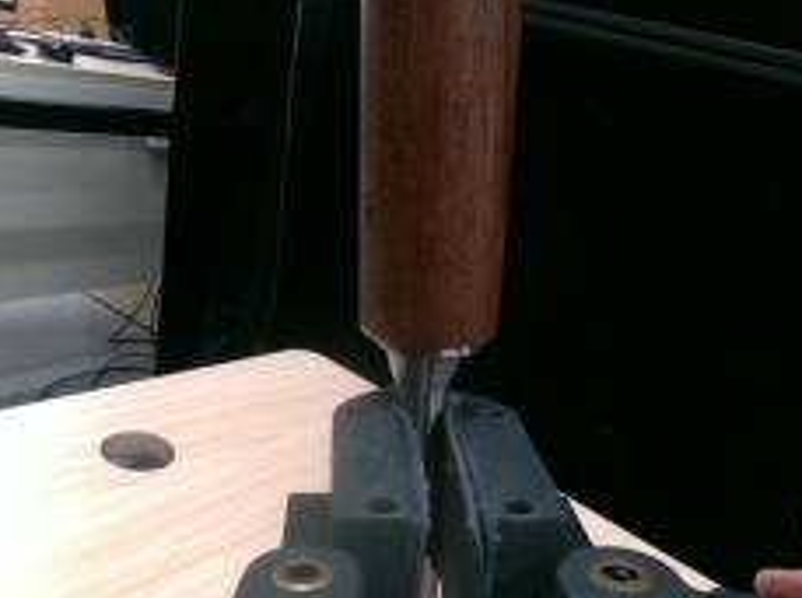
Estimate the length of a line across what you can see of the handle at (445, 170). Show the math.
True size ≈ 1.8 cm
Edge pixels: (362, 169), (509, 171)
Size in pixels = √((509 - 362)² + (171 - 169)²) = 147 px
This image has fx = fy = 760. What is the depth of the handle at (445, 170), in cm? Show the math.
Distance from the camera = focal length × true size / size in pixels = 760 × 1.8 / 147 = 9.3 cm
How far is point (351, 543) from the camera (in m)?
0.077
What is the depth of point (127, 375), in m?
1.954
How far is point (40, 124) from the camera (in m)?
1.073
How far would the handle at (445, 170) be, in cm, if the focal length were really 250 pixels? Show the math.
Distance from the camera = focal length × true size / size in pixels = 250 × 1.8 / 147 = 3.1 cm
